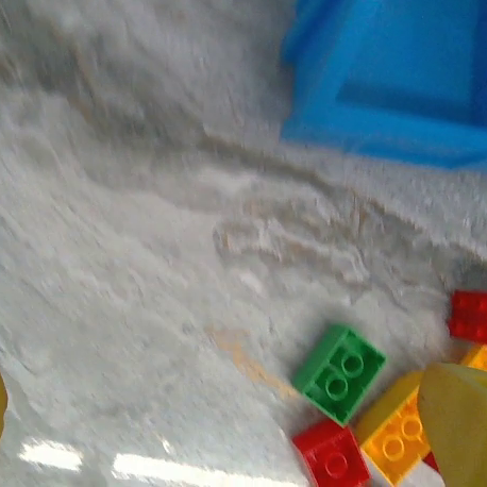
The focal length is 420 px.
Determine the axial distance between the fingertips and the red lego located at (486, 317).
0.135m
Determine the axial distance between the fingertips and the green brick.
0.116m
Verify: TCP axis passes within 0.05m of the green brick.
No
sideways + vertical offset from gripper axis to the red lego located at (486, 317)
Right by 0.167m, down by 0.081m
